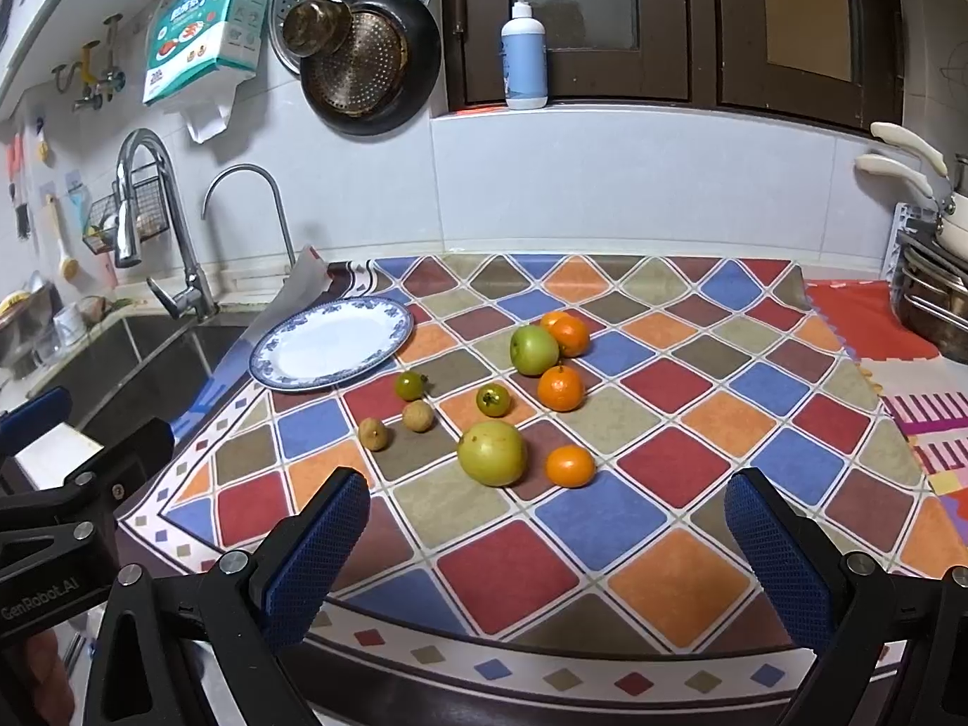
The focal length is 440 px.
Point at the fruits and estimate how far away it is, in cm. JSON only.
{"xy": [491, 452], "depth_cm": 29.1}
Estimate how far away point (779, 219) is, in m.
0.561
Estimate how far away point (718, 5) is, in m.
0.463
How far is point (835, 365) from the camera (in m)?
0.416
